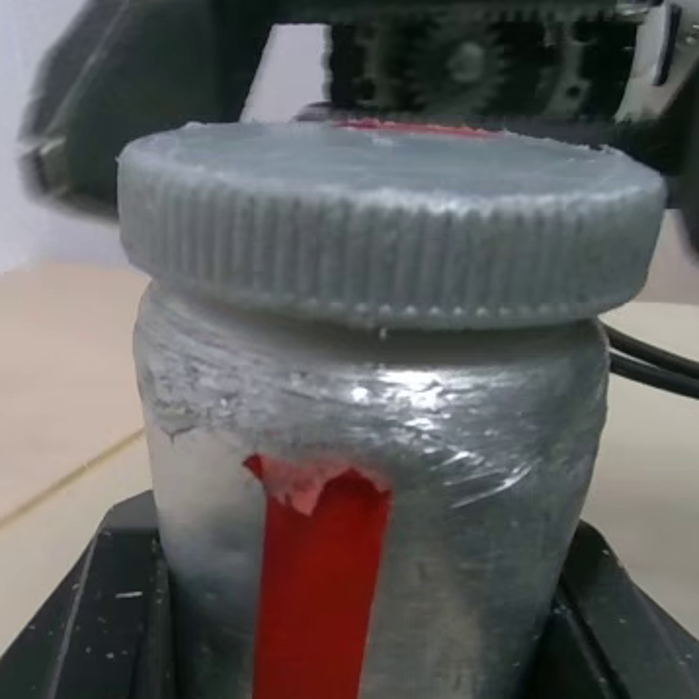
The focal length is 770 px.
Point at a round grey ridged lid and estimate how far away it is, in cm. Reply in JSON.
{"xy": [399, 229], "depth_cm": 5.2}
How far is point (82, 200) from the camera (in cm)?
8.0
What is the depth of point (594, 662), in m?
0.064
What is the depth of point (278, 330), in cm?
5.8
